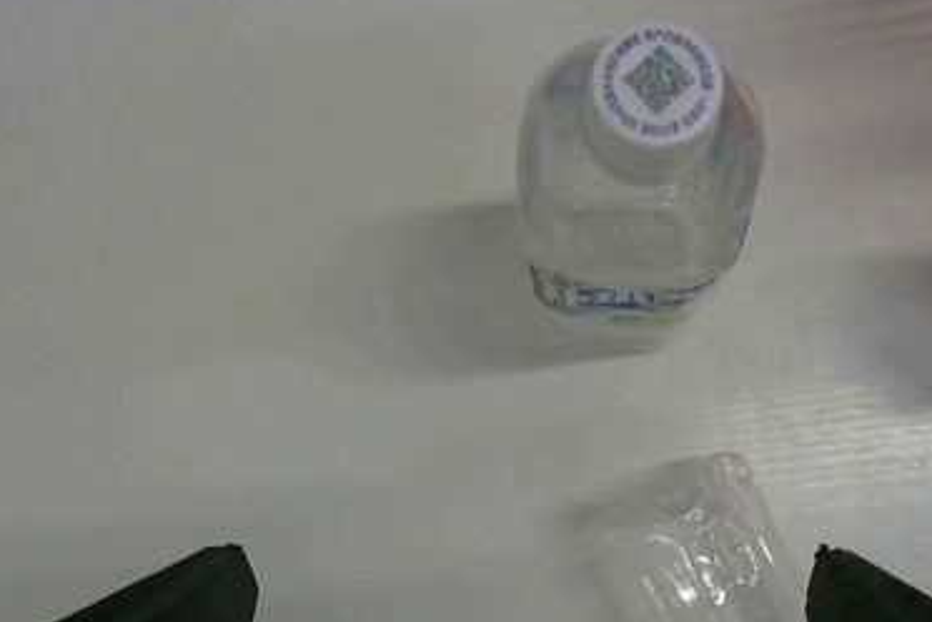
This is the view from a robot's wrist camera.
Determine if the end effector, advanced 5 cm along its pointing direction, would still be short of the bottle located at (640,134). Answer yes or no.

Yes

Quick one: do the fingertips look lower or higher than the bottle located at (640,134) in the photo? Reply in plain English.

In the photo, the fingertips appear lower than the bottle located at (640,134).

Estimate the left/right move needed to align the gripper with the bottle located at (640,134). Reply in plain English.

Around 2.4 cm to the right.

